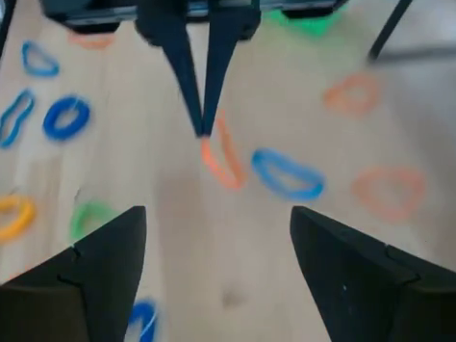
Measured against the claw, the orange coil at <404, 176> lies right.
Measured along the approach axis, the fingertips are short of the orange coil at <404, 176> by 198 millimetres.
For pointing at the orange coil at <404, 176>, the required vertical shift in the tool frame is down.
